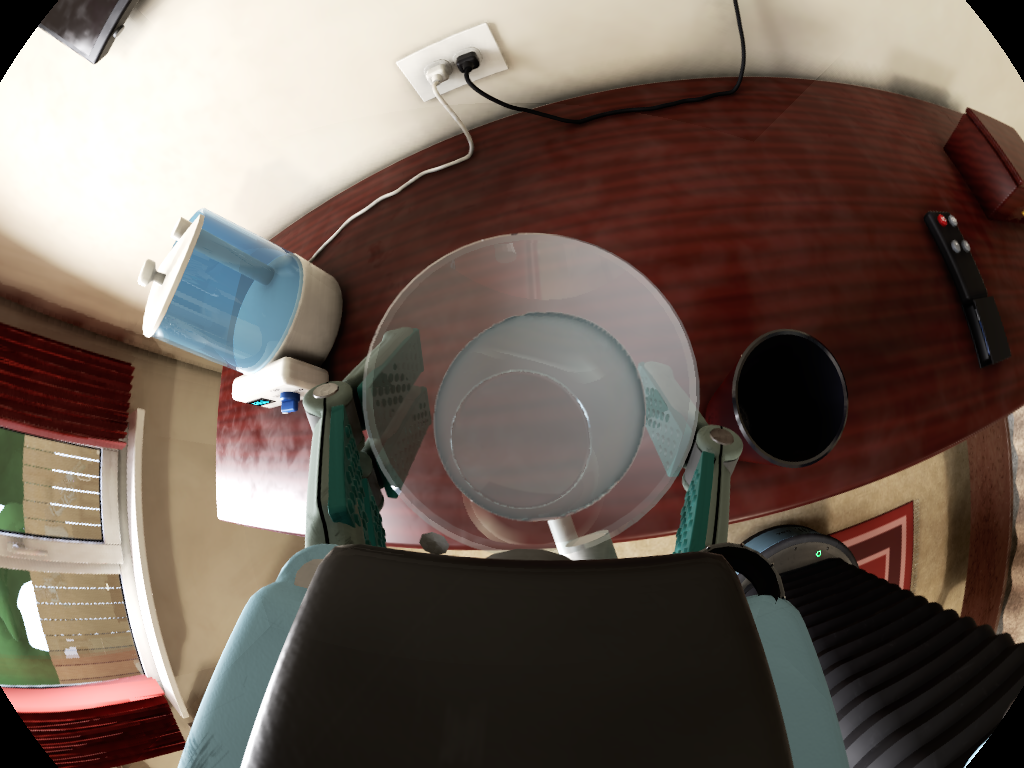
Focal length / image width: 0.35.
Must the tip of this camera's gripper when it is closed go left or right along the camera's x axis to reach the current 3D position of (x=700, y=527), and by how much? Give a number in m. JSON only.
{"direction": "right", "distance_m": 0.034}

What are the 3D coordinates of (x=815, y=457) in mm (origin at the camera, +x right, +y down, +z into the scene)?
(147, 36, 127)

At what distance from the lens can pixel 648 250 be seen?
0.924 feet

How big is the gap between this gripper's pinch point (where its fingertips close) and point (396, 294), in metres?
0.29

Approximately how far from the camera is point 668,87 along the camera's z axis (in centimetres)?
31.3

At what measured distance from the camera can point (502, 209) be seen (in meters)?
0.34

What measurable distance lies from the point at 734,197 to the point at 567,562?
1.212 feet

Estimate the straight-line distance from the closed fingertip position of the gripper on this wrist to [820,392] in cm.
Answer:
16.9

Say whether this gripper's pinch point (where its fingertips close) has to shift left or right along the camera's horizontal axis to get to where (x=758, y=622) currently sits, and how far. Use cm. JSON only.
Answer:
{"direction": "right", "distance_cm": 2.5}

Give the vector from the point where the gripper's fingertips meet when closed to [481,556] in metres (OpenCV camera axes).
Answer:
(-0.119, 0.633, 1.083)

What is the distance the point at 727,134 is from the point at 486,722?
1.504ft

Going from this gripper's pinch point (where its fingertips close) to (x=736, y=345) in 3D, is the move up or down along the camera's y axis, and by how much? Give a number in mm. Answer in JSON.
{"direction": "up", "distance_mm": 34}

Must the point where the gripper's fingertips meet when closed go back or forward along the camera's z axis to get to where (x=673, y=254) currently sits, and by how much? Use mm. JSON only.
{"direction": "forward", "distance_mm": 141}

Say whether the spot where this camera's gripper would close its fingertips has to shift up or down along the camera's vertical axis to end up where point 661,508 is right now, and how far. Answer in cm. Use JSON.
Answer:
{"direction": "down", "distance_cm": 8.7}

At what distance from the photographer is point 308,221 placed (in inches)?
18.96

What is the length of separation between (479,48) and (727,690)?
0.49 m

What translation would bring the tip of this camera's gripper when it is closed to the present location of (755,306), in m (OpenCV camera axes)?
(0.192, -0.067, 0.108)

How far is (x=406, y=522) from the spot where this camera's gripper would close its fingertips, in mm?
235

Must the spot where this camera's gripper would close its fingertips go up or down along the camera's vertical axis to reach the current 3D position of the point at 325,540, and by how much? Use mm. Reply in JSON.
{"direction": "down", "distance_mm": 24}

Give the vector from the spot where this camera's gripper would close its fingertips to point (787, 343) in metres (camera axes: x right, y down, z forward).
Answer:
(0.142, -0.026, 0.020)
